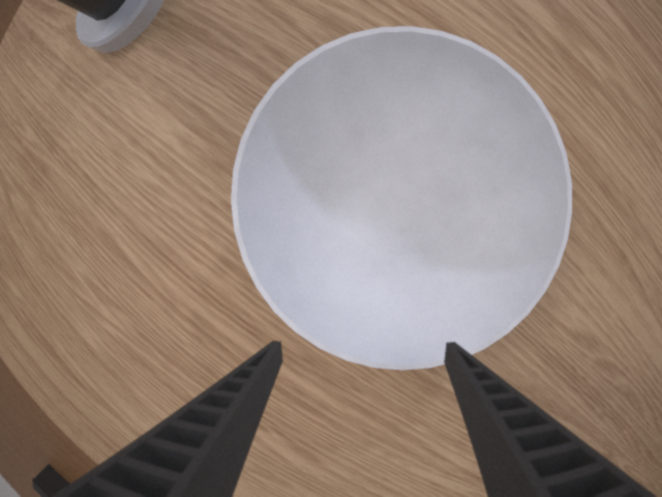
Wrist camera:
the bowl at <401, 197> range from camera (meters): 0.193
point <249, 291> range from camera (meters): 0.219
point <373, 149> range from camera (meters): 0.190
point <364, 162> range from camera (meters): 0.192
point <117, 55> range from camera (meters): 0.198
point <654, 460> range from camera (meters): 0.214
